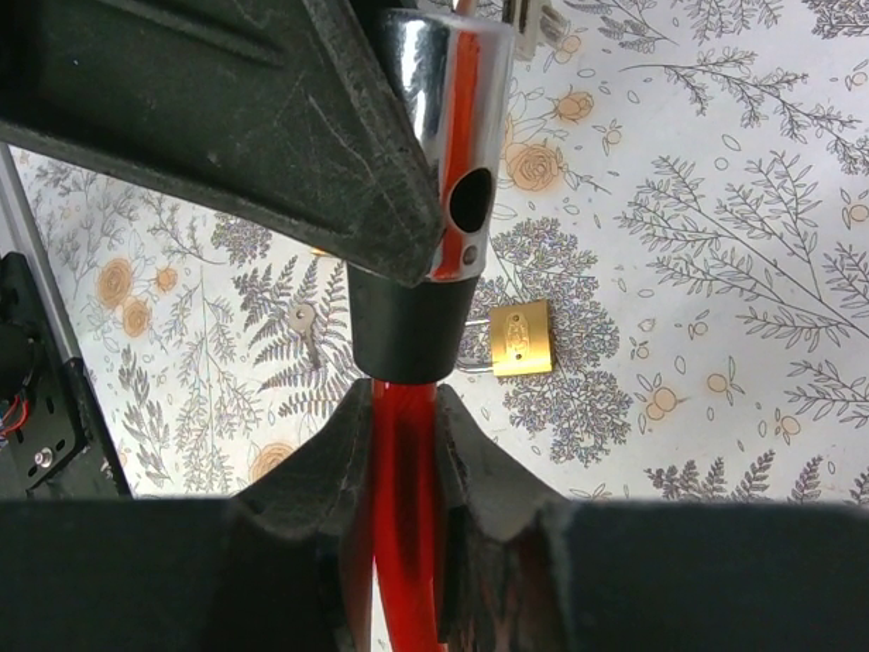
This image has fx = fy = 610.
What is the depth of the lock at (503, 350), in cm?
31.8
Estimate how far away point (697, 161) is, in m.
0.30
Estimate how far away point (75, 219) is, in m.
0.51
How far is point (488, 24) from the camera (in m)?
0.09
